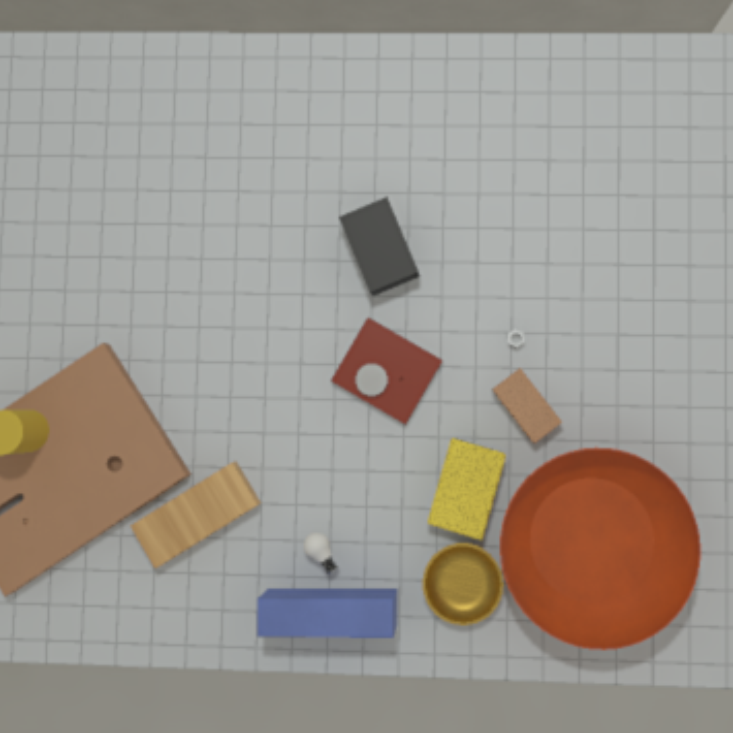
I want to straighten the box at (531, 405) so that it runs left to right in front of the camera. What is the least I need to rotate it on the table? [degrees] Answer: 53
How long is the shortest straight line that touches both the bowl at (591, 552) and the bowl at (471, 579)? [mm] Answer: 15
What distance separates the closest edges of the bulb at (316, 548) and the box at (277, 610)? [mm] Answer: 16
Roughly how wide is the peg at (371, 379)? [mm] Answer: 31
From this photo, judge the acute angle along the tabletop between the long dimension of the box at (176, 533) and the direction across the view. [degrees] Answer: 32
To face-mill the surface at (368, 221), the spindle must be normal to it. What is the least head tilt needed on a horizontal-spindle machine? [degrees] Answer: 90
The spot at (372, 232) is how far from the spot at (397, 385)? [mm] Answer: 153
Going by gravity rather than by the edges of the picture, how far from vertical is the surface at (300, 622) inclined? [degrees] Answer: 90
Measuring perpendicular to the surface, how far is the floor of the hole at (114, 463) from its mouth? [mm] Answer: 14
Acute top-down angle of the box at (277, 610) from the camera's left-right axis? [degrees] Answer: 0
